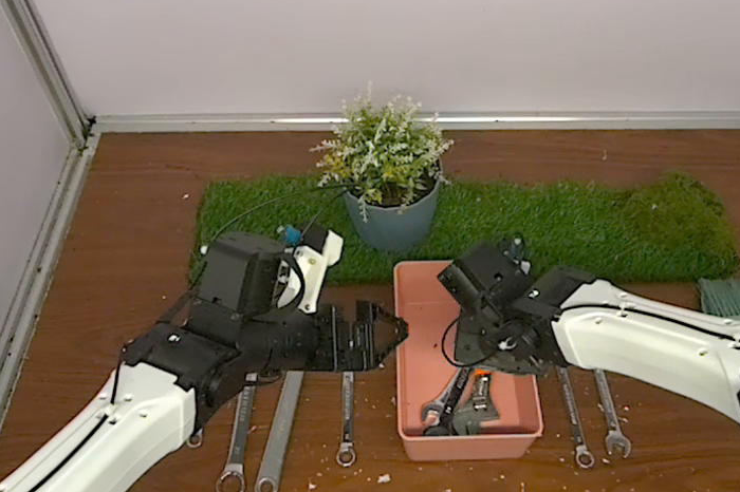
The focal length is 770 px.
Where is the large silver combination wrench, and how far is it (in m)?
(267, 485), 0.865 m
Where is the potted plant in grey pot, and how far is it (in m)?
(386, 153), 0.949 m
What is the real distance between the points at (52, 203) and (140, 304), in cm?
30.1
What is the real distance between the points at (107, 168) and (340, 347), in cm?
65.7
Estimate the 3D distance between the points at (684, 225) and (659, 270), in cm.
7.1
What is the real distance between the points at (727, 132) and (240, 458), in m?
0.903
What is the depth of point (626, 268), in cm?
103.9
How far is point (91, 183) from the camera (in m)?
1.174
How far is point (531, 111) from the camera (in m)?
1.288
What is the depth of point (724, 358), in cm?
52.4
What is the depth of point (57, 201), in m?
1.208
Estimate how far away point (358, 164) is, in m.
0.960
